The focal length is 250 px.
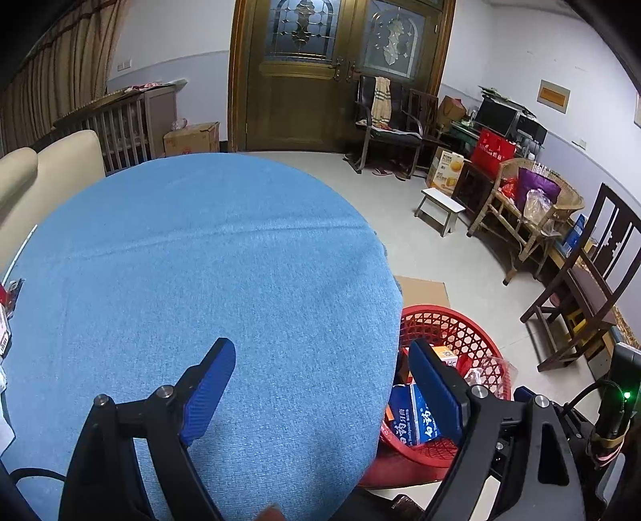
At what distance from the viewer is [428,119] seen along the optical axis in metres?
2.173

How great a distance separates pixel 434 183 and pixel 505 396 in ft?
7.493

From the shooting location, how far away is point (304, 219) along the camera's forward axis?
0.381 m

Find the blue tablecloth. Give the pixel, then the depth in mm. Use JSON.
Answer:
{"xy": [200, 261], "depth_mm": 291}

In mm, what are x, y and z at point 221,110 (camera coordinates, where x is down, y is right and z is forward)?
(-1639, -970, 1900)

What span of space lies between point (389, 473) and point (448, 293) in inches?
43.81

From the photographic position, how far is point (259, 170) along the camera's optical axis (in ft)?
1.671

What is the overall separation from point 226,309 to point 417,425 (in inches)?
11.10

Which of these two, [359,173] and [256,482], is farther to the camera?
[359,173]

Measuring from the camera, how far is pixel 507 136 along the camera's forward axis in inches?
58.69

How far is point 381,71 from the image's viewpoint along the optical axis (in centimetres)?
185.3

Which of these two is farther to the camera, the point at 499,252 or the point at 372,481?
the point at 499,252

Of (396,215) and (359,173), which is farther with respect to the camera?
(359,173)

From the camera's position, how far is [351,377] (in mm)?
211

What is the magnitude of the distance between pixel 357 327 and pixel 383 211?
1574mm

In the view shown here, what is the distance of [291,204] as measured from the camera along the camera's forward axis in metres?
0.409

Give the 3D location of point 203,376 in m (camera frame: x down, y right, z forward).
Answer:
(0.037, -0.043, 0.078)

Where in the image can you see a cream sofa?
(48,168)

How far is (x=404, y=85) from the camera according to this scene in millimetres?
1976
